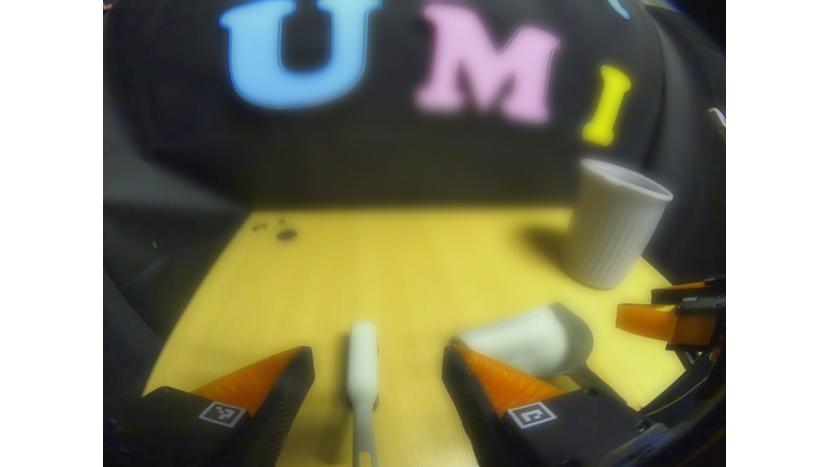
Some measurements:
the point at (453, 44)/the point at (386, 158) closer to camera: point at (453, 44)
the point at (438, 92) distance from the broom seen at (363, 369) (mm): 546
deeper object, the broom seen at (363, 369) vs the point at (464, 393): broom seen at (363, 369)
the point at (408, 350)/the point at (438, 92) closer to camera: point at (408, 350)
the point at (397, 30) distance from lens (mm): 372
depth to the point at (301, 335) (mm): 347
